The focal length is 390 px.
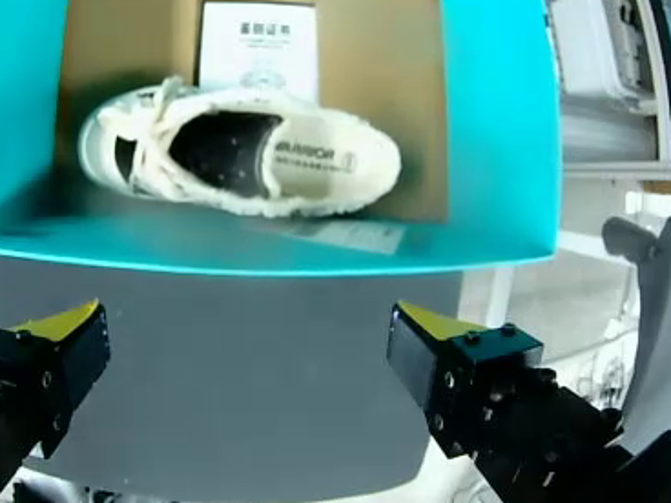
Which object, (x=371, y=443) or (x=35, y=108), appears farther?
(x=371, y=443)

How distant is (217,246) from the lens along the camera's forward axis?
0.224 metres

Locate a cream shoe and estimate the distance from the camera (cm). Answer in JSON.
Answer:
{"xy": [241, 159], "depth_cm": 25.0}

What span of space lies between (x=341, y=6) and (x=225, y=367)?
373mm

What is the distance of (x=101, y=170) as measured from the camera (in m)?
0.251

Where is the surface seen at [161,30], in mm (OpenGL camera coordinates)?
(-155, 201, -284)

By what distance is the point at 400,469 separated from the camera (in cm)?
45.3

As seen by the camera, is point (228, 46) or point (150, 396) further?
point (150, 396)

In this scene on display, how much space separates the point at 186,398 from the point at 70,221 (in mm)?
217

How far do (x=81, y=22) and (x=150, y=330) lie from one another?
0.315 meters

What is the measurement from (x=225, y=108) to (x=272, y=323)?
209mm

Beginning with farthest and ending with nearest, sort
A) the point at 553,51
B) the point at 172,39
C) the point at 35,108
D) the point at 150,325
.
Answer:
the point at 150,325 → the point at 172,39 → the point at 35,108 → the point at 553,51

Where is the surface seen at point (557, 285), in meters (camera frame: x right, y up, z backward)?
(0.851, -0.166, -1.298)

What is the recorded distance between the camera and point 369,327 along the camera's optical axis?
1.281 feet

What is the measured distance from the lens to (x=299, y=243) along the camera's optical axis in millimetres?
247

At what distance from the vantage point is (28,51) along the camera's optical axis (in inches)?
8.01

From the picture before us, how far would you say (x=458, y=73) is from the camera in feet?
1.087

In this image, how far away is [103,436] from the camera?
0.357 meters
